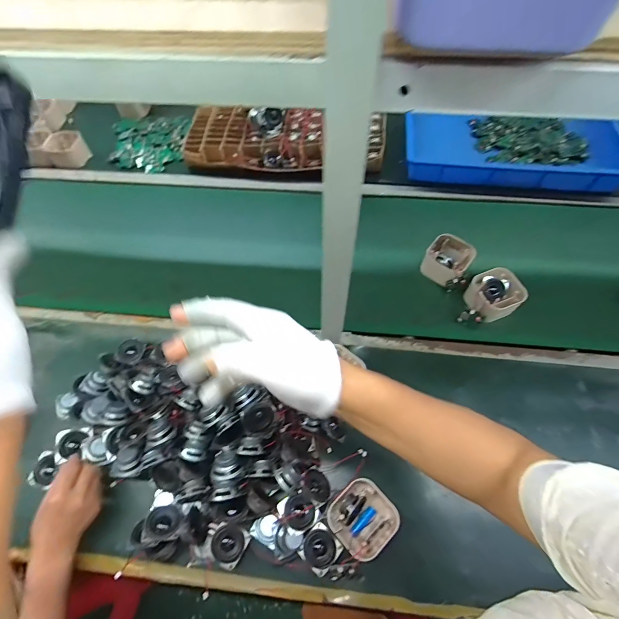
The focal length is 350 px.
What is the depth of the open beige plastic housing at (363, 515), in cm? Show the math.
Edges: (338, 494), (386, 546)
True span ≈ 11.1 cm
Span in pixels = √((386 − 338)² + (546 − 494)²) = 71 px
Depth = focal length × true span / span in pixels = 350 × 11.1 / 71 = 54.7 cm
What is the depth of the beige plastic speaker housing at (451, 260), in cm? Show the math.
Edges: (459, 237), (435, 283)
True span ≈ 11.4 cm
Span in pixels = √((459 − 435)² + (283 − 237)²) = 52 px
Depth = focal length × true span / span in pixels = 350 × 11.4 / 52 = 76.7 cm
